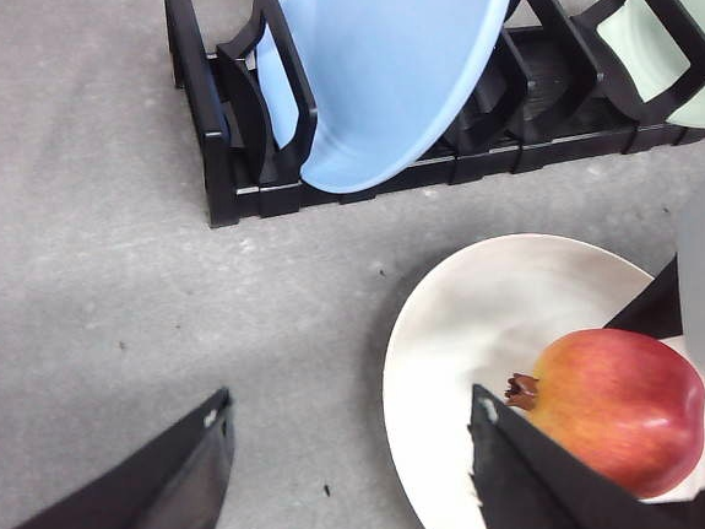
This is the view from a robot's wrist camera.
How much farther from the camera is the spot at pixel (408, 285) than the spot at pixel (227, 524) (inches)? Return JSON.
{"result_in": 3.0}
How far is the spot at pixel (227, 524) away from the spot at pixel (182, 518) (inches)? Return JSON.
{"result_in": 7.2}
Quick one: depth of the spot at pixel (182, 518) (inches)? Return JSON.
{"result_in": 3.7}
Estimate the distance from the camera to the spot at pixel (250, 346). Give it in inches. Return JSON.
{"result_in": 11.7}
